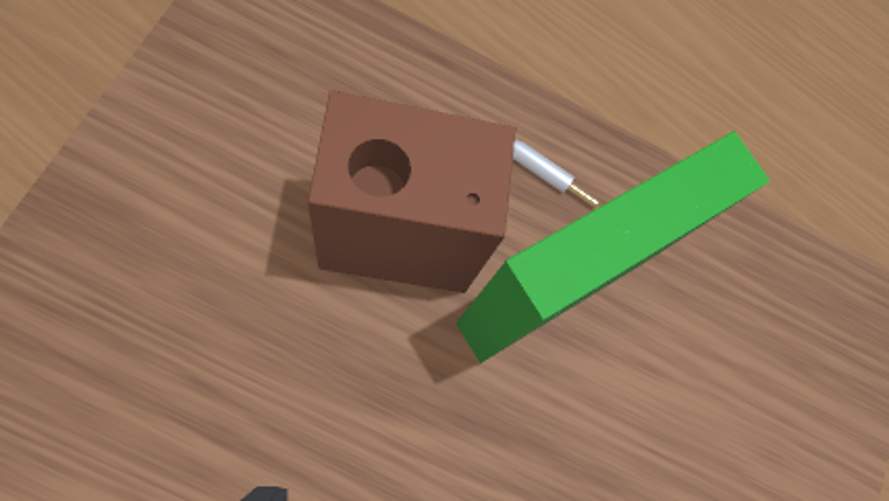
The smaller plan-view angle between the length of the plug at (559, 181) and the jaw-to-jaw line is 32 deg.
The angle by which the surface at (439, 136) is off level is 0 deg.
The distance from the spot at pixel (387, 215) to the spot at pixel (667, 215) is 10 cm.
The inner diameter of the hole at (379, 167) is 2 cm.
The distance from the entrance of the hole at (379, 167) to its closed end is 2 cm.
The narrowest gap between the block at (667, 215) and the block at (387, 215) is 1 cm.
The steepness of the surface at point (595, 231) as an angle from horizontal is 0 deg.
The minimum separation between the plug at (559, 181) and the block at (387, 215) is 3 cm.
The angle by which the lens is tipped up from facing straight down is 21 deg.
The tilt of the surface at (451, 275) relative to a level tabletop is 90 deg.
